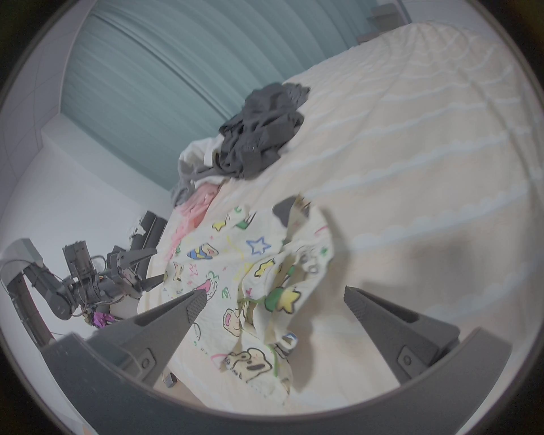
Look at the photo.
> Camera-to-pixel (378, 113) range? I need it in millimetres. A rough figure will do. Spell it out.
One hundred seventy-four millimetres.
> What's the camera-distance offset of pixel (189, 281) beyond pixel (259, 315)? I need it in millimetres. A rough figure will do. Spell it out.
One hundred fourteen millimetres.
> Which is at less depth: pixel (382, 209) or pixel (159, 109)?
Pixel (382, 209).
